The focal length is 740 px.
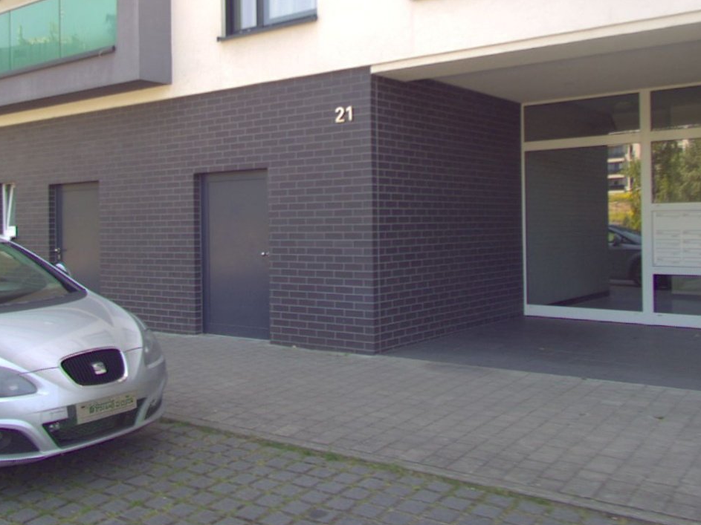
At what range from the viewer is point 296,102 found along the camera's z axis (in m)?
8.18

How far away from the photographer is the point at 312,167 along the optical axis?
8149 millimetres

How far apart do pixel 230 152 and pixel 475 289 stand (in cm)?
348

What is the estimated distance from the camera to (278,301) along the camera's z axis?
849 centimetres

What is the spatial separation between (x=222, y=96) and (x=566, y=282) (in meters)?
6.54

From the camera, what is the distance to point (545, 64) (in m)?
8.34

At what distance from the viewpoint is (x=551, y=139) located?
10.5 m

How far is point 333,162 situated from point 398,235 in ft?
3.44

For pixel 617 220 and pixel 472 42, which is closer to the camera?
pixel 472 42

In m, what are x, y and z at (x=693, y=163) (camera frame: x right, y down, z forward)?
(5.75, -1.64, 13.14)

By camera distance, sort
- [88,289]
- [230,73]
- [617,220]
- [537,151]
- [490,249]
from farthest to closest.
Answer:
[617,220] → [537,151] → [490,249] → [230,73] → [88,289]

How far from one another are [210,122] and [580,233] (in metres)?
6.92

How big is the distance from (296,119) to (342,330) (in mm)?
2321

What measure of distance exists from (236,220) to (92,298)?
13.0ft

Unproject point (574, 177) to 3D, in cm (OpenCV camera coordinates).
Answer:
(366, -139, 1266)

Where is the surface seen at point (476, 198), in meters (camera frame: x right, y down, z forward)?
(1.57, -0.79, 9.54)

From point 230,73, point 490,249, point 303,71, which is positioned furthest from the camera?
point 490,249

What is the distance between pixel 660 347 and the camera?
9.85 metres

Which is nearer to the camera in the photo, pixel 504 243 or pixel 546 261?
pixel 504 243

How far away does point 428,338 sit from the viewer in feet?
28.5

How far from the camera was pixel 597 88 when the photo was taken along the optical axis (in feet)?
32.8

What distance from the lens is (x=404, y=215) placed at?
27.1ft
